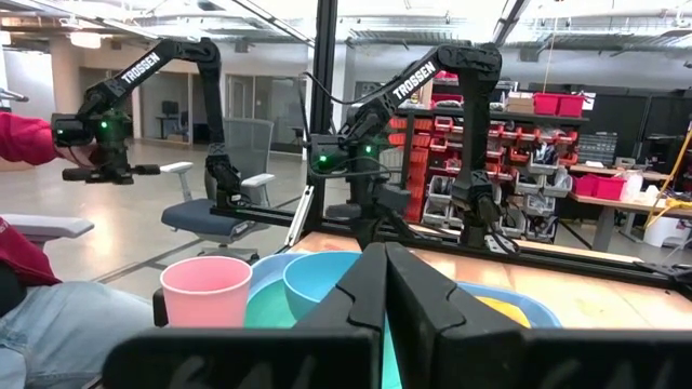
(1) What margin of depth does pixel (385, 35) have over pixel (608, 266), in feet? Number only.
Solution: 12.5
(2) how far away is pixel (131, 224) from the camera in this shot
Measure in feet. Number only.
Solution: 9.7
(3) Is it more than 10 ft from the camera to pixel (436, 104)?
Solution: Nope.
(4) Distance of pixel (329, 116) from camera < 1 ft?
Solution: Nope.
(5) Is pixel (44, 98) nearer to the camera than pixel (642, 123), or the other way round?
Solution: pixel (642, 123)
